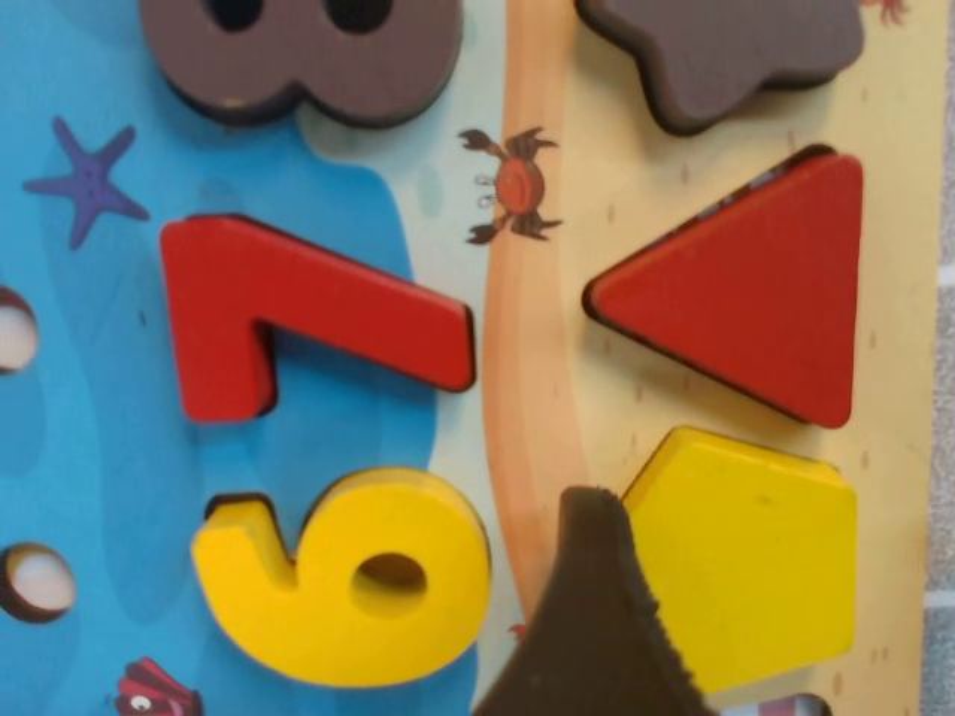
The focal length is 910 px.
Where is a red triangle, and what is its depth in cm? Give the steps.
Location: (746, 291)
Endpoints: (600, 275), (857, 291)
Size in pixels = √((857 - 600)² + (291 - 275)²) = 257 px
True size ≈ 3.2 cm
Depth = focal length × true size / size in pixels = 910 × 3.2 / 257 = 11.3 cm
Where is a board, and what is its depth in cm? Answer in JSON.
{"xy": [537, 388], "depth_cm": 12.3}
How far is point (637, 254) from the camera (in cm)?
11.8
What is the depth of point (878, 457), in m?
0.127
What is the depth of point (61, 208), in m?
0.123
